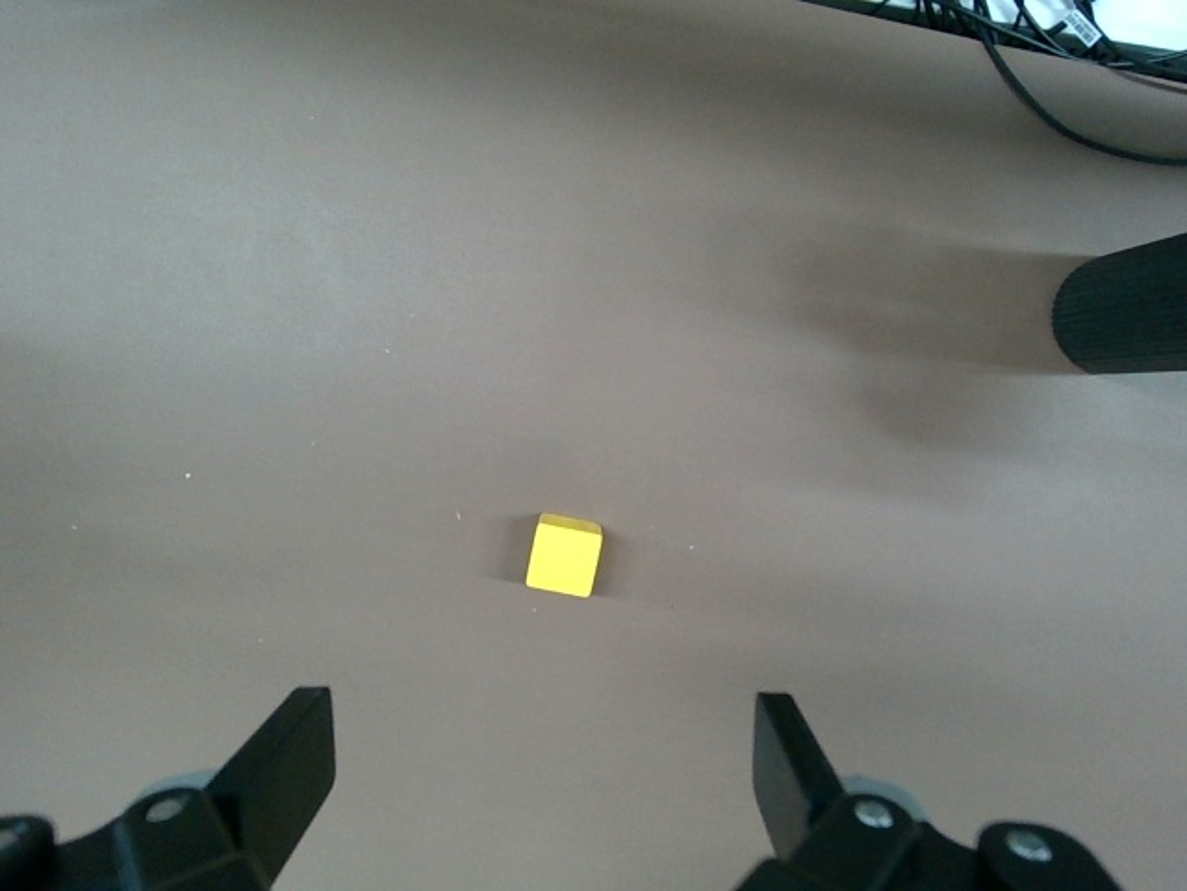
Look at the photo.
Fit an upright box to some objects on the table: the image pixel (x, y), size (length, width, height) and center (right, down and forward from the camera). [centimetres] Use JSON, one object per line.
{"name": "yellow cube", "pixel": [564, 554], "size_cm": [5.4, 5.0, 5.0], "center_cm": [-2.2, 8.2, 56.3]}

